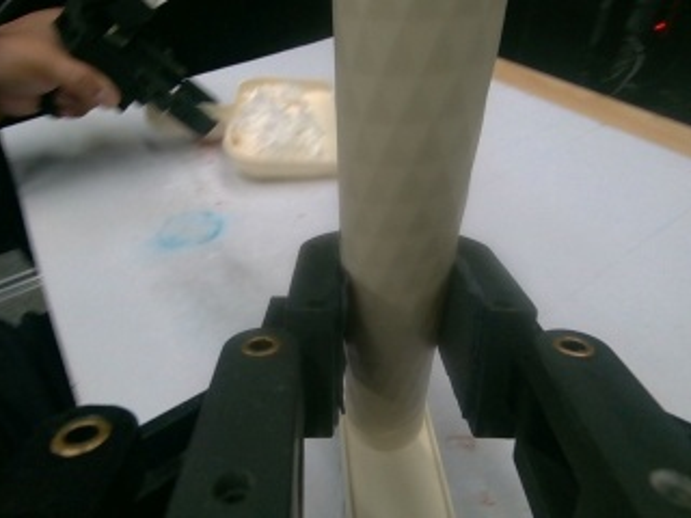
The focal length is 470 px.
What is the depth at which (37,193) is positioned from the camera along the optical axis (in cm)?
40.9

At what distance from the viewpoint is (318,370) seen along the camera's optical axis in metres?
0.078

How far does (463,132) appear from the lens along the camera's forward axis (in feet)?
0.237

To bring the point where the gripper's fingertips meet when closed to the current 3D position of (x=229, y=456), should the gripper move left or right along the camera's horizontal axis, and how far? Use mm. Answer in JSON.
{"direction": "left", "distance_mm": 23}

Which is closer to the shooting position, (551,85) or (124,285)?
(124,285)

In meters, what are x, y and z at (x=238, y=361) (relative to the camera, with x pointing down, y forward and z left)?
(0.015, 0.068, 0.015)

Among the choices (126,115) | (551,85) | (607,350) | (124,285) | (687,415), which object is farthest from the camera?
(551,85)

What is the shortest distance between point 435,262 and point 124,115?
1.718 ft

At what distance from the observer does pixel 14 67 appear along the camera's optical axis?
1.184 ft

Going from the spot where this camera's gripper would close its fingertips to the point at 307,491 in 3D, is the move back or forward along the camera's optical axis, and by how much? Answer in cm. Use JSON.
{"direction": "forward", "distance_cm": 10.0}

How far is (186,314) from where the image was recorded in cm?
29.8

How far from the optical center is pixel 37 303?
1.258 m

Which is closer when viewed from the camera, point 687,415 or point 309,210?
point 687,415

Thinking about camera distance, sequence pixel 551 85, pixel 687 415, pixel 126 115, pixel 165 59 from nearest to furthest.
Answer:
pixel 687 415
pixel 165 59
pixel 126 115
pixel 551 85

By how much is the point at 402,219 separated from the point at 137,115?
0.516 metres

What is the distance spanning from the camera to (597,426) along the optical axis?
0.055m

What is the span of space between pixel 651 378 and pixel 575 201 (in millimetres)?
161

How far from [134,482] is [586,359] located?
0.064 meters

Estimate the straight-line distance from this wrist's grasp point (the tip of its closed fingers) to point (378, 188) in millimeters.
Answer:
40

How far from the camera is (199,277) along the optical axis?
1.055 feet

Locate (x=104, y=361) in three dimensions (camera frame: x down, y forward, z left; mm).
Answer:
(59, 272, 139)

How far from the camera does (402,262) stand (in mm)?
84

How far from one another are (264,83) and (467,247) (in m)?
0.413

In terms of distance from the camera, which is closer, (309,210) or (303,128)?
(309,210)

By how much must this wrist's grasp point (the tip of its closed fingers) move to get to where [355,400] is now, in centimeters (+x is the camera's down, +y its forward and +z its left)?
(3.0, 0.9, 0.8)

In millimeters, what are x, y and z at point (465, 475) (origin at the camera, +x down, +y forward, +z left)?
(96, 206, -53)

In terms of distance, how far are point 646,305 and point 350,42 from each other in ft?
0.961
